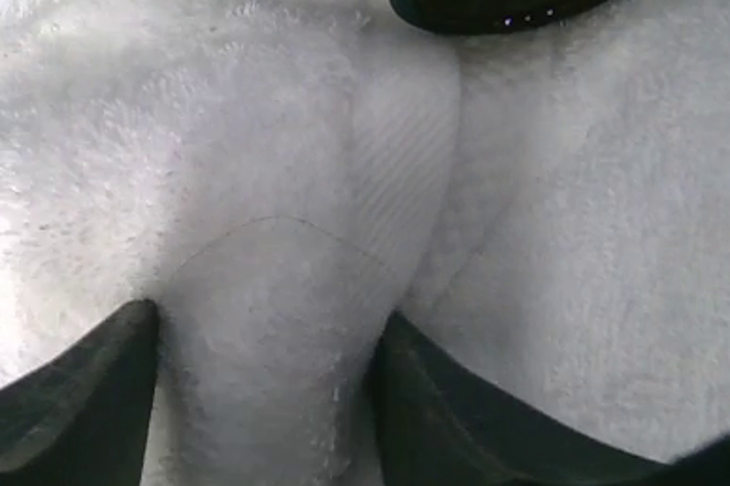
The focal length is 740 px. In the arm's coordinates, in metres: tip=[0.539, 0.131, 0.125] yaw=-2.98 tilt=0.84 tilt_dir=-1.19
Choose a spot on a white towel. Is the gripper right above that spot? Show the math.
White towel: at (617, 208)
Where the gripper would land: (260, 310)
Offset right in the image ≈ 0.065 m
Offset up in the image ≈ 0.022 m
Image right, in the arm's axes = (cos(yaw), sin(yaw)) = (cos(-2.98), sin(-2.98)) = (-0.987, -0.161)
Image up, in the arm's axes = (-sin(yaw), cos(yaw)) = (0.161, -0.987)
Move = offset right × image right + offset up × image up = 0.065 × (-0.987, -0.161) + 0.022 × (0.161, -0.987) = (-0.061, -0.032) m
New position = tip + move = (0.539, 0.131) + (-0.061, -0.032) = (0.478, 0.099) m
Length of the move = √((-0.061)² + (-0.032)²) = 0.069 m
Lined up (within 0.02 m)? 0.069 ≥ 0.02, so no
